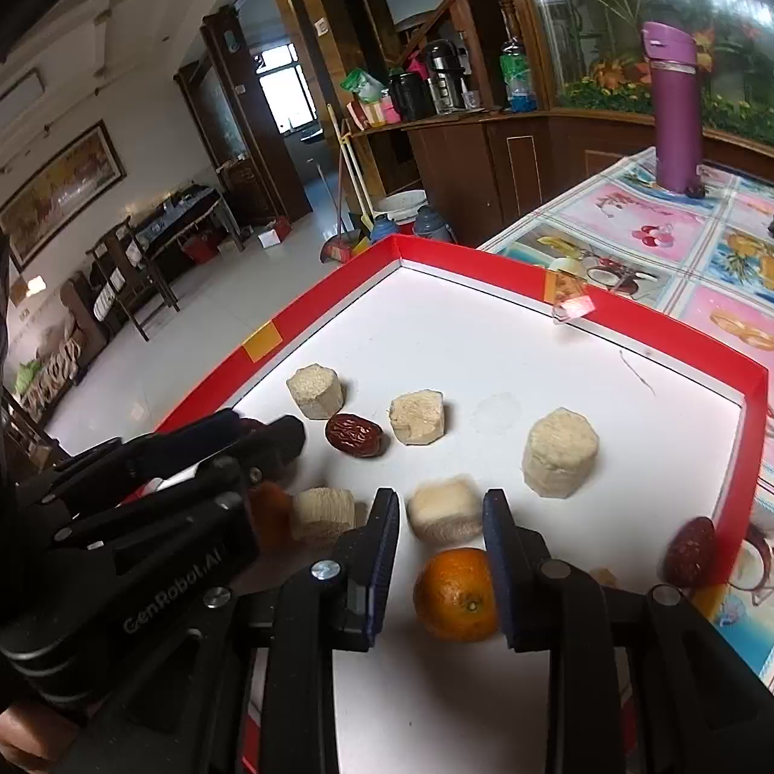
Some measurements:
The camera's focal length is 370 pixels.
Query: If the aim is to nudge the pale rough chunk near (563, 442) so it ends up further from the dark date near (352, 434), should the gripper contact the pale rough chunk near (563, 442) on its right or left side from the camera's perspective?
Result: left
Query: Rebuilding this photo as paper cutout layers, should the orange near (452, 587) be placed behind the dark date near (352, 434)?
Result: no
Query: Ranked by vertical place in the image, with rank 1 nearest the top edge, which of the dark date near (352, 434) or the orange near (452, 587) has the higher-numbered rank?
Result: the orange
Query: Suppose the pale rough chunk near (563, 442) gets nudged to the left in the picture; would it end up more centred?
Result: yes
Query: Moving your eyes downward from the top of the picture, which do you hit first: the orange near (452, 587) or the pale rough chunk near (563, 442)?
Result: the pale rough chunk
